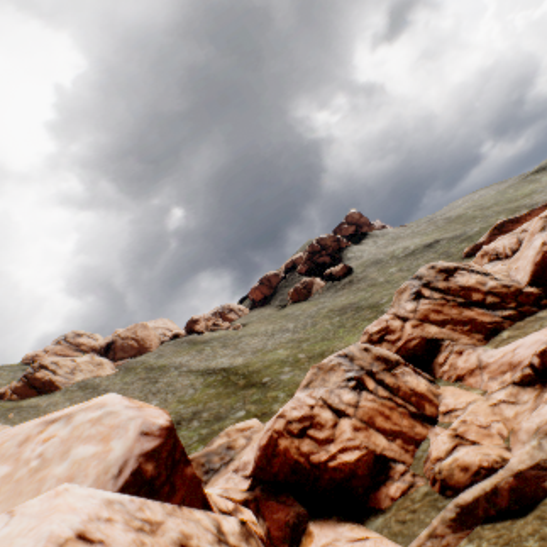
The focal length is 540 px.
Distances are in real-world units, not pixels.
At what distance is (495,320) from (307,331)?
33901mm

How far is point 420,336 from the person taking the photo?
45599 mm

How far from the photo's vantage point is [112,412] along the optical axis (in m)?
15.7

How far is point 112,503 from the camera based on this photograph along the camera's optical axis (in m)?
9.90

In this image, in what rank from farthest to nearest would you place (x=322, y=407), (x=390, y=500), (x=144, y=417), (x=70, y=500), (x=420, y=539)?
1. (x=322, y=407)
2. (x=390, y=500)
3. (x=420, y=539)
4. (x=144, y=417)
5. (x=70, y=500)

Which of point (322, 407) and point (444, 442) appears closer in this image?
point (444, 442)

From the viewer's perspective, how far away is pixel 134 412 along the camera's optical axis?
15.6 m

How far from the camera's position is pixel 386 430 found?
34.1 meters

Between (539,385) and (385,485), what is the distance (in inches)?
450

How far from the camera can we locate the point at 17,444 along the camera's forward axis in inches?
633

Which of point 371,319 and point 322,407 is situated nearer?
point 322,407

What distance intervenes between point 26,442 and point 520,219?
2760 inches

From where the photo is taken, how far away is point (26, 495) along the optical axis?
13.9m

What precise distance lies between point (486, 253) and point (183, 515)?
5841 cm

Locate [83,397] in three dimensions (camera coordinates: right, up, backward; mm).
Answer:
(-25989, -17401, -78239)

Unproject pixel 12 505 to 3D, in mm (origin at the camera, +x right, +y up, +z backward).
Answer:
(-6226, -5645, -13726)

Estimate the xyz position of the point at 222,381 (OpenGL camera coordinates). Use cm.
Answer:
(-574, -1311, -6568)

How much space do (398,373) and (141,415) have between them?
26.7m

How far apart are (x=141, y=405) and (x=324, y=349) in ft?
158

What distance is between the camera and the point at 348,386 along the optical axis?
36.5 m

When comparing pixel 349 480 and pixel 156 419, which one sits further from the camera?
pixel 349 480

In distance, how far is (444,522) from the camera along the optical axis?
83.5 ft

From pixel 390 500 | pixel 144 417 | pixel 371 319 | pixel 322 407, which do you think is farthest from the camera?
pixel 371 319
